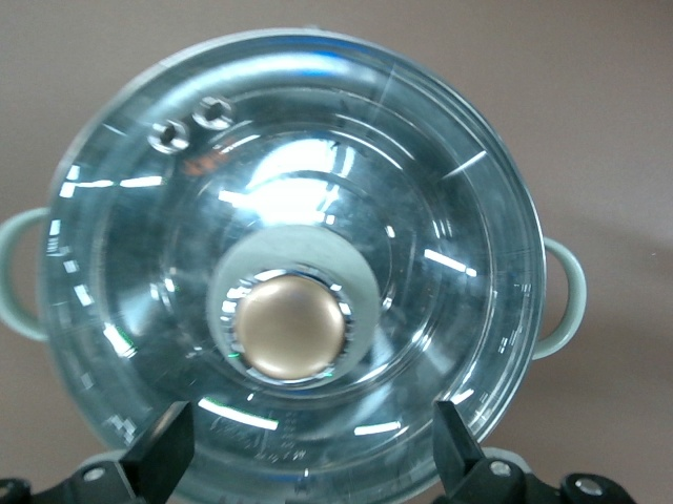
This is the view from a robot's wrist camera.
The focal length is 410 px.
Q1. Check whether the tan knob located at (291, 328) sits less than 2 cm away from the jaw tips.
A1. No.

